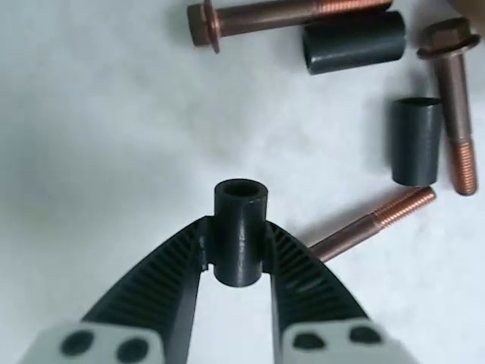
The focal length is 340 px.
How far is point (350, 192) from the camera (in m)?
0.158
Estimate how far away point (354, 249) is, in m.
0.170
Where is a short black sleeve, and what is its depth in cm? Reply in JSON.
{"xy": [240, 200], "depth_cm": 11.6}
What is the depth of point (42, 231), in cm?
16.9
